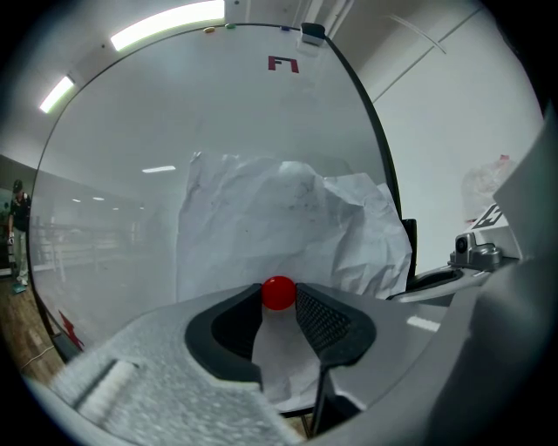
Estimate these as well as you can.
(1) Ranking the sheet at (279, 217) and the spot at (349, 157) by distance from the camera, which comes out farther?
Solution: I think the spot at (349, 157).
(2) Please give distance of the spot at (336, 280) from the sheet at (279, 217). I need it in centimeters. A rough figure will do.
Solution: Looks like 8 centimeters.
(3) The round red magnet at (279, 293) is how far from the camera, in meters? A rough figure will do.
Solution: Roughly 0.10 meters.
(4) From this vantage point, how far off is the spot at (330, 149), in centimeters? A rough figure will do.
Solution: I'd estimate 12 centimeters.
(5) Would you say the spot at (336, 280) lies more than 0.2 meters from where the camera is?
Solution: no
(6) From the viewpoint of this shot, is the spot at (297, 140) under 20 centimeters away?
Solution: yes
